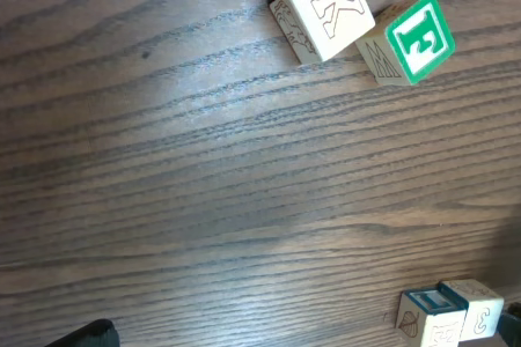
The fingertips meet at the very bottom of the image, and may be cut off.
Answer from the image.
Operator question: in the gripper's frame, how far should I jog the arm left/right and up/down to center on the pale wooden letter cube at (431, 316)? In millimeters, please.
right by 74 mm and down by 86 mm
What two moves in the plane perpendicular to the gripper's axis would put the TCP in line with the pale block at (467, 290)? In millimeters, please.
right by 107 mm and down by 90 mm
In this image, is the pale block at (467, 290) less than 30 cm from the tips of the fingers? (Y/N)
Y
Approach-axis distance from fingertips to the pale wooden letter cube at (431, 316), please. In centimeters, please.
~10 cm
